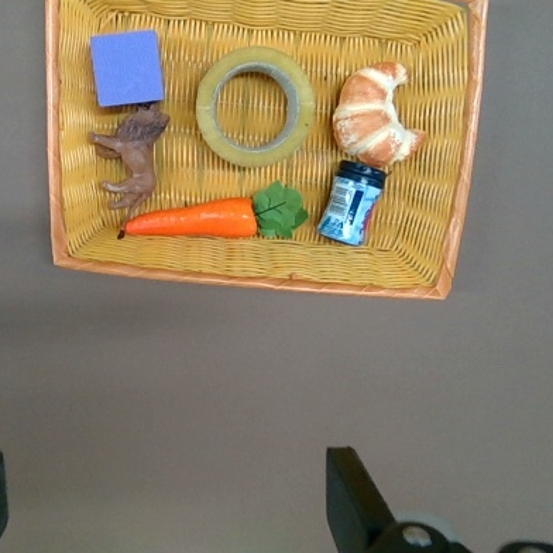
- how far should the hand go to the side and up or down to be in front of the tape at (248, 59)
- I'd say 0.056m right and 0.203m up.
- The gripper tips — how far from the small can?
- 0.423m from the fingertips.
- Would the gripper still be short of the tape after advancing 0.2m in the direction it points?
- Yes
